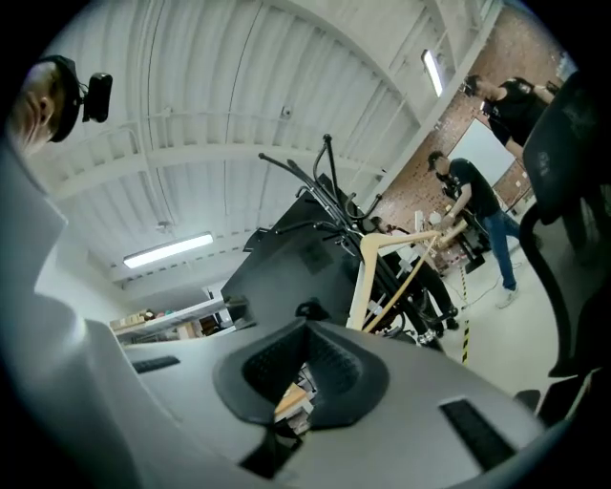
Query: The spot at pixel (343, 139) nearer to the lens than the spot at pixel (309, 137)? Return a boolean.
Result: false
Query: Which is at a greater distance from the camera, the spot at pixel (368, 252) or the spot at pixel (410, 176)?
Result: the spot at pixel (410, 176)
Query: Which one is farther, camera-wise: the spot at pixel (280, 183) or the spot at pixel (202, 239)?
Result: the spot at pixel (280, 183)
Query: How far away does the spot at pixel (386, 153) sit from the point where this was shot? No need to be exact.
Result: about 9 ft
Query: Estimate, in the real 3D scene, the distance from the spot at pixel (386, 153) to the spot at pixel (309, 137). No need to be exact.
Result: about 7 ft
